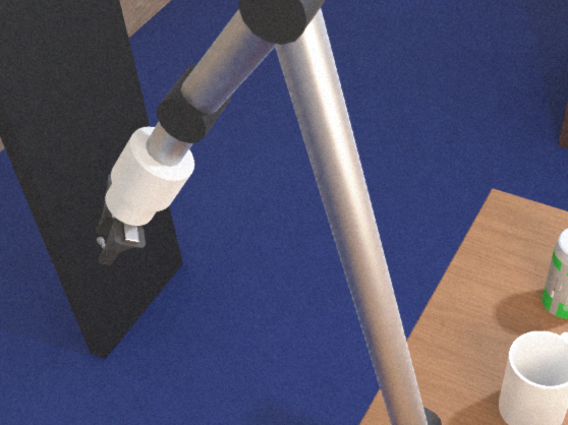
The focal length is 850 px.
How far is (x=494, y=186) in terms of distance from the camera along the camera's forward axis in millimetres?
2747

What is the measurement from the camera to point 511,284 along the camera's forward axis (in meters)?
1.286

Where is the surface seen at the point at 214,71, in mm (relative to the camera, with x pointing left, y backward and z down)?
(58, -710, -117)

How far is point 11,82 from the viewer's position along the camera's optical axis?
1.719 m

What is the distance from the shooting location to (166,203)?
0.871 metres

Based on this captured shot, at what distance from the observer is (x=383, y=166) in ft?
9.352

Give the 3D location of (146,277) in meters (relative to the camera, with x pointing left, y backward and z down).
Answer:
(0.398, -2.431, 0.186)

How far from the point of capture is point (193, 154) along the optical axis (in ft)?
9.719

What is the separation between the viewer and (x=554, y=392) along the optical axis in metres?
1.033

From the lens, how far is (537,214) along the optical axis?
138.2cm

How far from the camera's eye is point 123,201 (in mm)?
871

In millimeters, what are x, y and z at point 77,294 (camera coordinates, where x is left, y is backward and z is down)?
(531, -2163, 211)
